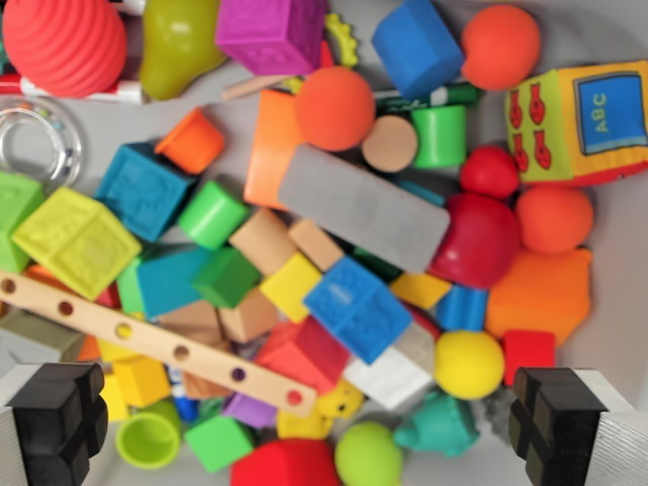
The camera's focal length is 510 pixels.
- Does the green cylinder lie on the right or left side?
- Right.
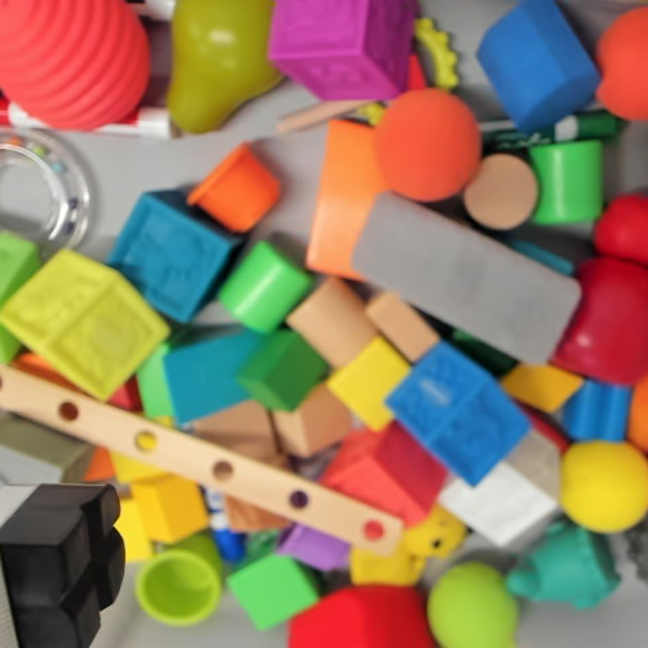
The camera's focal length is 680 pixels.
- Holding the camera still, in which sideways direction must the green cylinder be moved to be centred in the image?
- Left.
